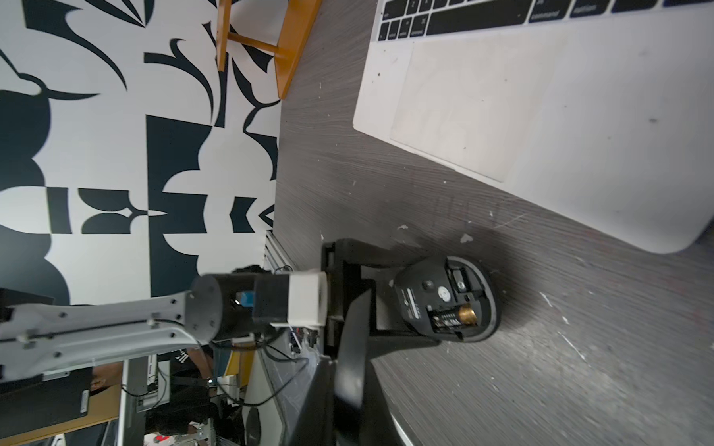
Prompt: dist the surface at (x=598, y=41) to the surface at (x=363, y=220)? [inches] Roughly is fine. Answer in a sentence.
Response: As the crow flies, the surface at (x=598, y=41) to the surface at (x=363, y=220) is 10 in.

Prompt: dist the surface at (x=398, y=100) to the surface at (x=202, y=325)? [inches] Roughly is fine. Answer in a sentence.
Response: As the crow flies, the surface at (x=398, y=100) to the surface at (x=202, y=325) is 11 in.

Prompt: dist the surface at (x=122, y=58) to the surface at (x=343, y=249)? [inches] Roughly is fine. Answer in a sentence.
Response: As the crow flies, the surface at (x=122, y=58) to the surface at (x=343, y=249) is 26 in.

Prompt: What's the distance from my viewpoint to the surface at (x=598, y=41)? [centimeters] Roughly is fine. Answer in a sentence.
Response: In this image, the depth of the surface at (x=598, y=41) is roughly 14 cm.

